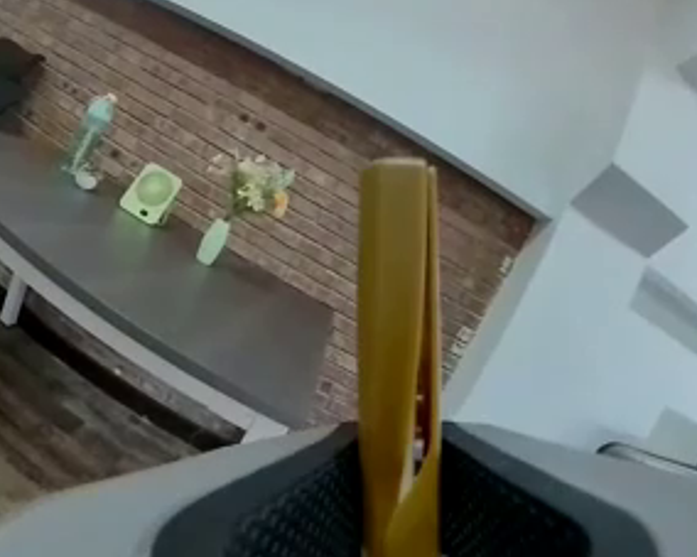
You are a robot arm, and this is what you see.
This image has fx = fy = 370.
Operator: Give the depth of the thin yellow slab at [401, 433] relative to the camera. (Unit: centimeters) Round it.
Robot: 10 centimeters.
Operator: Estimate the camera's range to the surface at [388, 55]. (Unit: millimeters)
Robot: 1127 millimeters.
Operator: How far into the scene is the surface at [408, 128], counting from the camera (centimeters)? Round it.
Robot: 116 centimeters.
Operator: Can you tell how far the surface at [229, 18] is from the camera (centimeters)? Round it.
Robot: 112 centimeters.
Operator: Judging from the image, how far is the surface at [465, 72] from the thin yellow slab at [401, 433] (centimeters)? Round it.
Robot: 134 centimeters.
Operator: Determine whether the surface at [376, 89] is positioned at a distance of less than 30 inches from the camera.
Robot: Nope.
